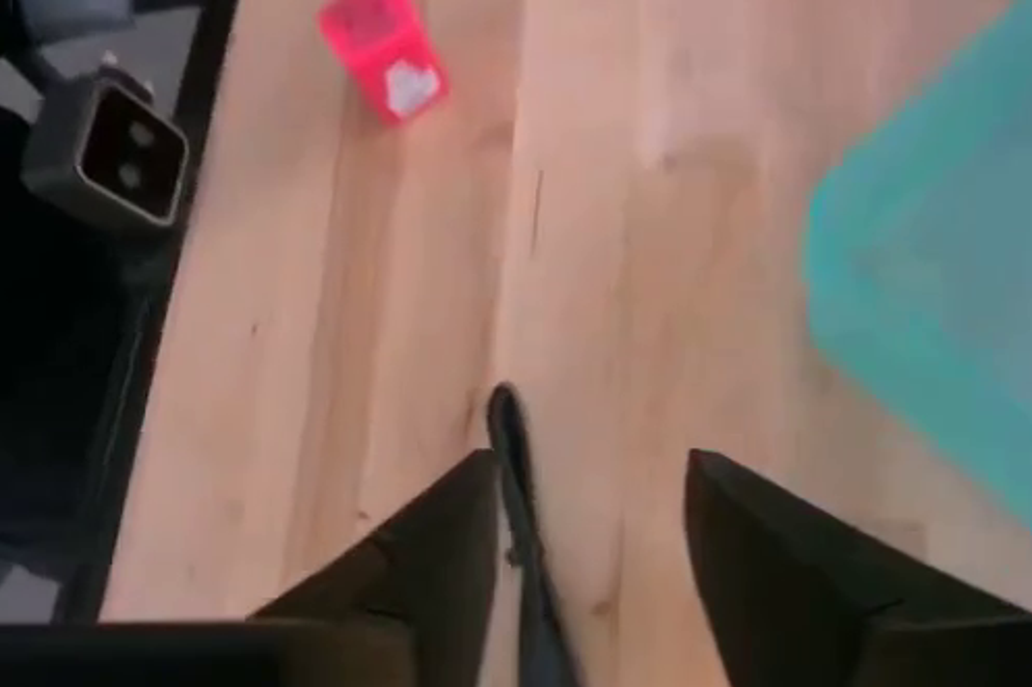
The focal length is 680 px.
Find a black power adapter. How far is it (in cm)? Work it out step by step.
Location: (109, 148)
Edges: (88, 223), (132, 78)
Span in pixels = sqrt((132 - 88)^2 + (223 - 78)^2) = 152 px
Real span: about 6.1 cm
Depth = focal length * real span / span in pixels = 680 * 6.1 / 152 = 27.3 cm
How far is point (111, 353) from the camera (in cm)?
27.8
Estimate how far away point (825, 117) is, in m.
0.239
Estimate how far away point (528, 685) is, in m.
0.206
